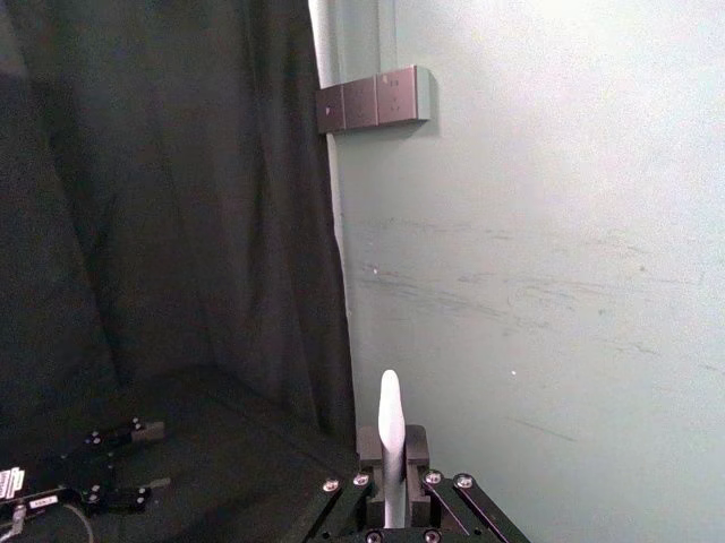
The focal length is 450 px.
the handle at <392, 454> range from camera: 0.148m.
farther object (the spot at <203, 356> | the spot at <227, 423>): The spot at <203, 356>.
sensor-to-spot at <244, 91> distance: 0.877m.
range to the spot at <527, 274>: 0.717m.
depth of the spot at <361, 391>: 1.076m.
the spot at <172, 457> camera range: 0.659m.
